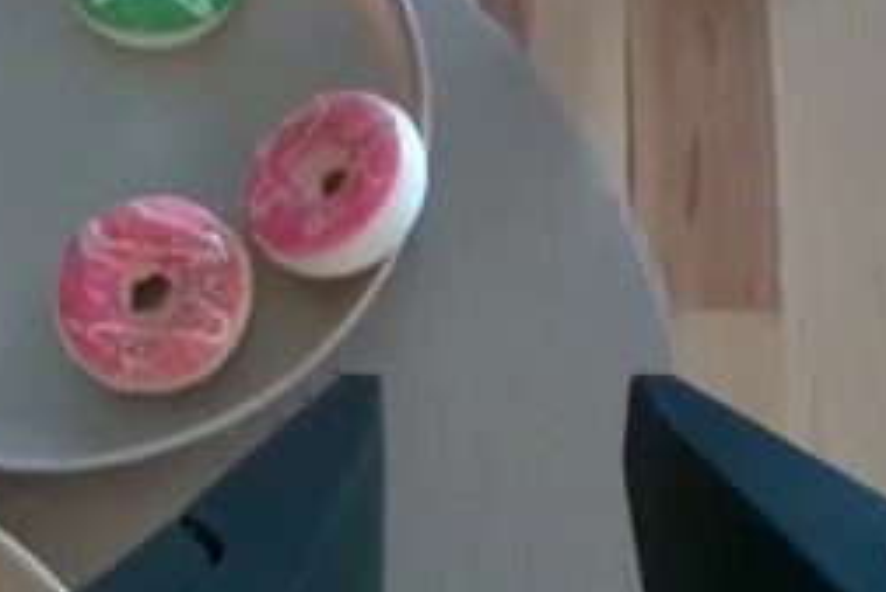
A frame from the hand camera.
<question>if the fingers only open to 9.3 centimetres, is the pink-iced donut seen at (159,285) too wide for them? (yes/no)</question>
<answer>No</answer>
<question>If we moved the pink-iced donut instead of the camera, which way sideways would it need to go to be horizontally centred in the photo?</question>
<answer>Right</answer>
